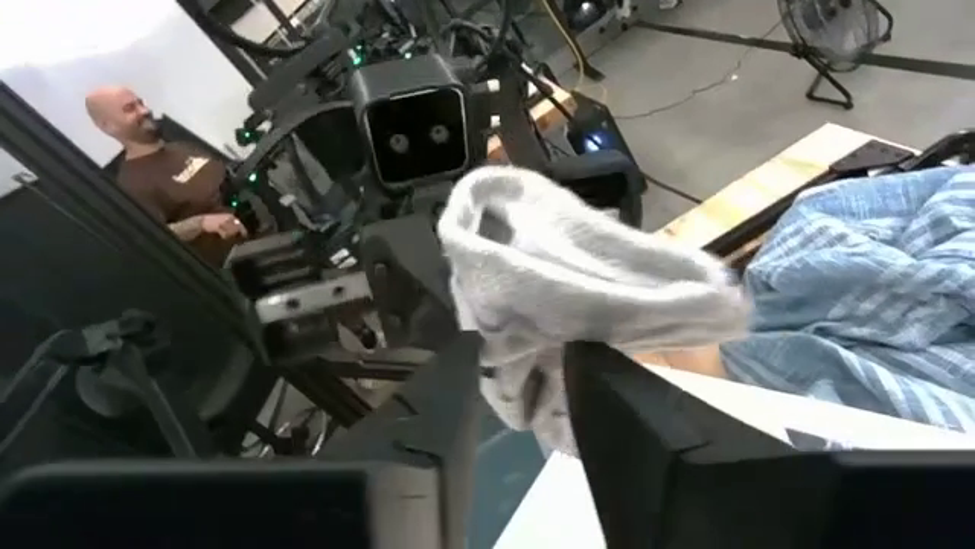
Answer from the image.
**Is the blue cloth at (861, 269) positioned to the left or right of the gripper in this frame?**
Right.

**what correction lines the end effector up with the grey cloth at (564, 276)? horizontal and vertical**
Right: 0.5 centimeters; up: 2.0 centimeters.

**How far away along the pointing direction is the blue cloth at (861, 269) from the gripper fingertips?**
29.2 centimeters.

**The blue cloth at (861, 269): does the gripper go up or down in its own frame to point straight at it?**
Down.

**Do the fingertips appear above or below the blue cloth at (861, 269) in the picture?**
Below.

